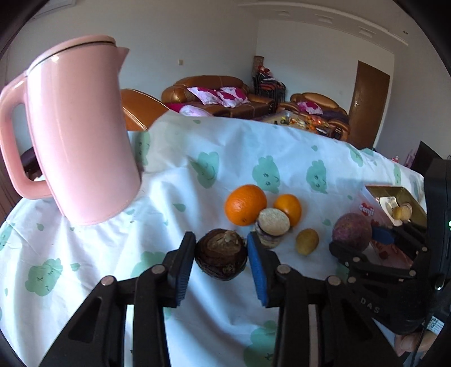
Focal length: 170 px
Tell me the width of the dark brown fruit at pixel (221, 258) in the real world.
3.6 cm
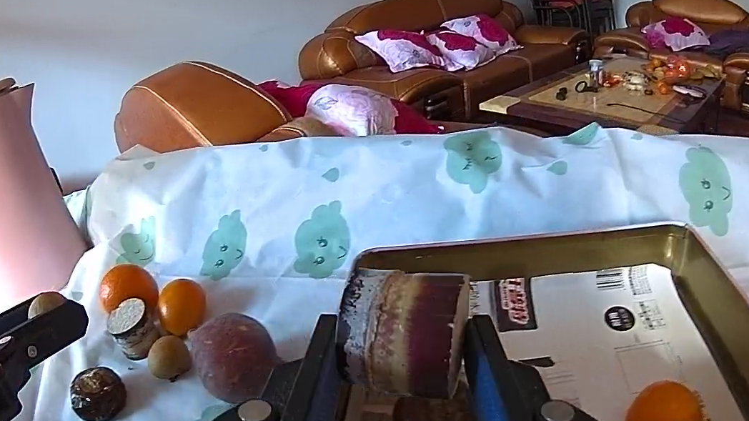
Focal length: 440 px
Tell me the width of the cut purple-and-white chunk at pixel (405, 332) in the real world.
3.1 cm
